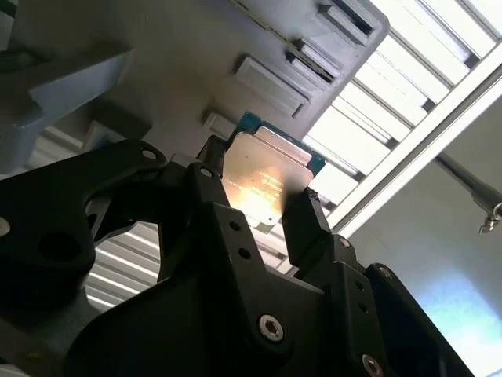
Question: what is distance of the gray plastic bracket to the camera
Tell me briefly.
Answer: The gray plastic bracket sits about 0.115 m away.

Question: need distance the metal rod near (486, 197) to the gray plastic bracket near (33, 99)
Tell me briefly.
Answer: 0.506 m

